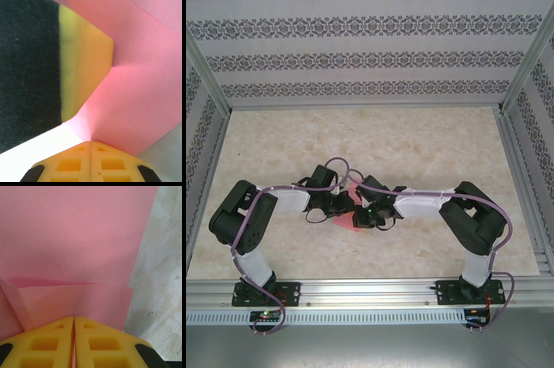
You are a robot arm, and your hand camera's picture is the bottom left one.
(1) What 3D move, in the hand's own frame, puts the fingertips on the thin matte salmon-pink paper sheet seen at (x=75, y=215)? Answer in a sentence.
Solution: In the tool frame, the thin matte salmon-pink paper sheet seen at (x=75, y=215) is offset from the fingertips by 0.0 cm to the right, 5.4 cm up and 0.9 cm forward.
